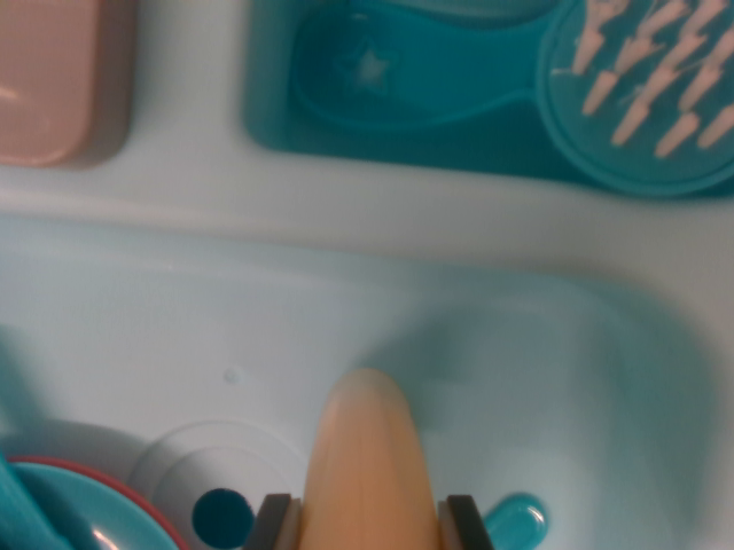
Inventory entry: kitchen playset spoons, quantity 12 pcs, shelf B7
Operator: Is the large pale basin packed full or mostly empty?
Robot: The basin is mostly empty, with just a few things near the bottom of the view.
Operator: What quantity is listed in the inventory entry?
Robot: 12 pcs
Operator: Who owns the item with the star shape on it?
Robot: The photo can't tell that.
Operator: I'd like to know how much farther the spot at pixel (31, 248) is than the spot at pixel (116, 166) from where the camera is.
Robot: The range offset of the spot at pixel (31, 248) beyond the spot at pixel (116, 166) is 66 mm.
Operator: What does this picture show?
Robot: It shows a close view from above of a pale sink-like basin with teal items around it and a tapered orange-tan object between two dark gripper jaws.
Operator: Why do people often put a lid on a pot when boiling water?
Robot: A lid keeps the heat in so the water boils faster.
